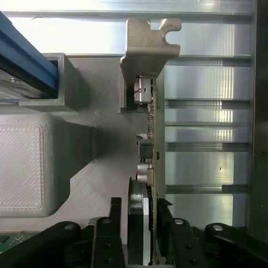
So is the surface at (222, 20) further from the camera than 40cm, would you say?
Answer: No.
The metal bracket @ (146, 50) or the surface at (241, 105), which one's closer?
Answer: Going with the metal bracket @ (146, 50).
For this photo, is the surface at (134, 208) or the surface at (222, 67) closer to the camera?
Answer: The surface at (134, 208) sits closer.
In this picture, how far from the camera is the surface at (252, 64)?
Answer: It's 19.7cm away.
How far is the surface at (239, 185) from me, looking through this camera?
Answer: Approximately 20.7cm.
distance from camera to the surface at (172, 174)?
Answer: Roughly 20.6cm from the viewpoint.
